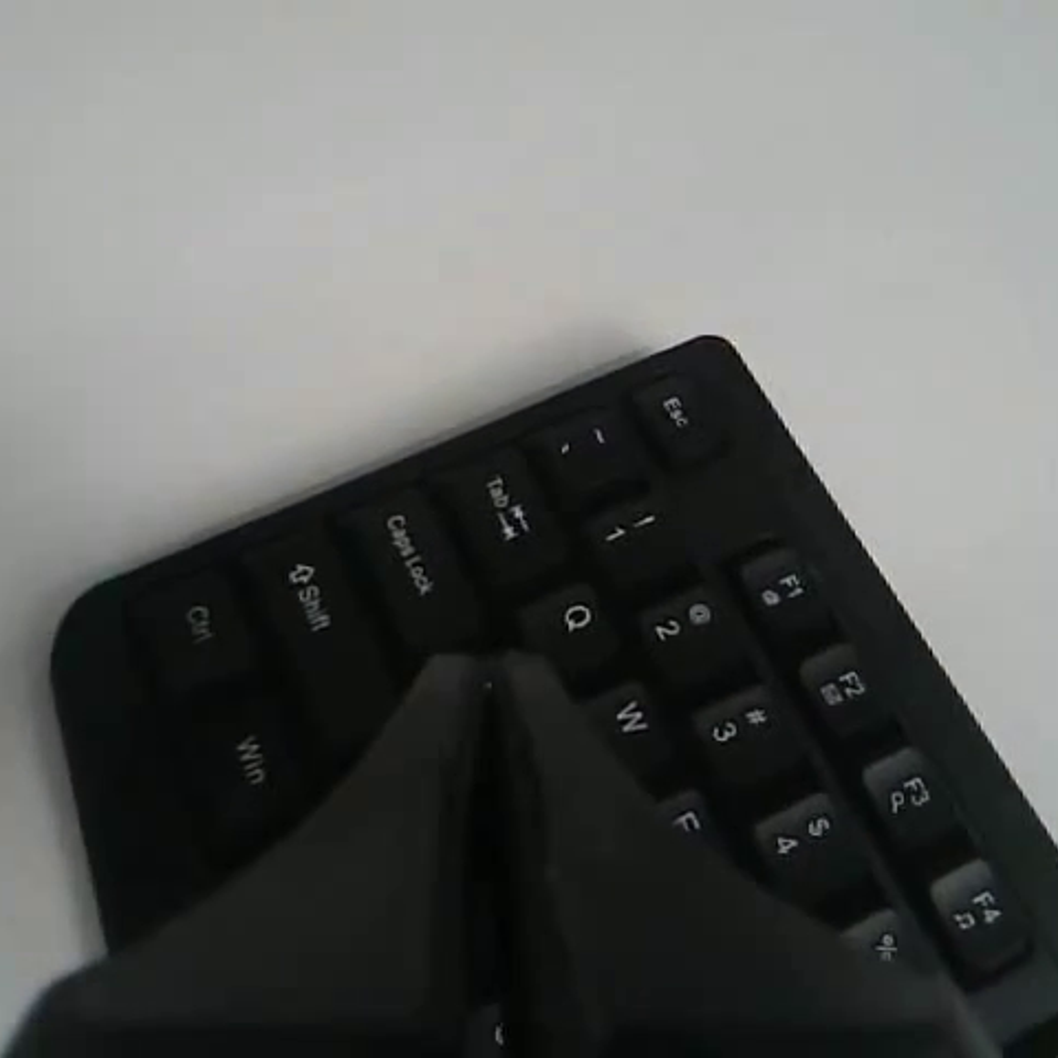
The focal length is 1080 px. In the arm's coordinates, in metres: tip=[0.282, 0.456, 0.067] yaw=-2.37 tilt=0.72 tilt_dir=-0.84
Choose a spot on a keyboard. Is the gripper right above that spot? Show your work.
Keyboard: at (638, 530)
Where the gripper would land: (457, 828)
Offset right in the picture: about 0.031 m
Offset up in the picture: about 0.051 m
Picture right, in the arm's axes = (cos(yaw), sin(yaw)) = (cos(-2.37), sin(-2.37)) = (-0.717, -0.697)
Picture up, in the arm's axes = (-sin(yaw), cos(yaw)) = (0.697, -0.717)
Move = offset right * picture right + offset up * picture up = 0.031 * (-0.717, -0.697) + 0.051 * (0.697, -0.717) = (0.013, -0.058) m
Target = tip + move = (0.282, 0.456) + (0.013, -0.058) = (0.295, 0.398) m
Length of the move = sqrt(0.013^2 + (-0.058)^2) = 0.059 m
Lined up (within 0.02 m)? 0.059 >= 0.02, so no
